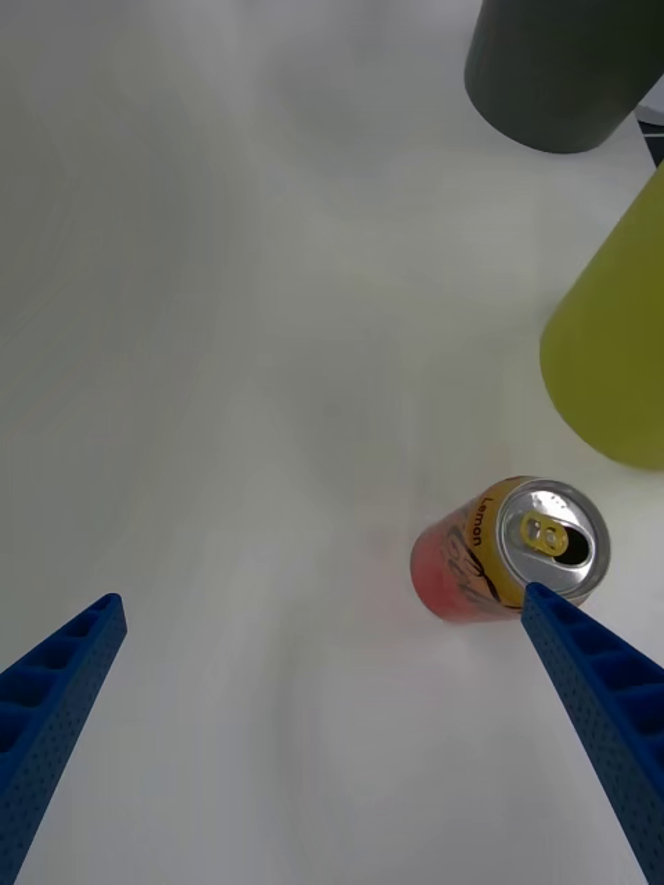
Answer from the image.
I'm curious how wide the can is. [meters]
0.059m.
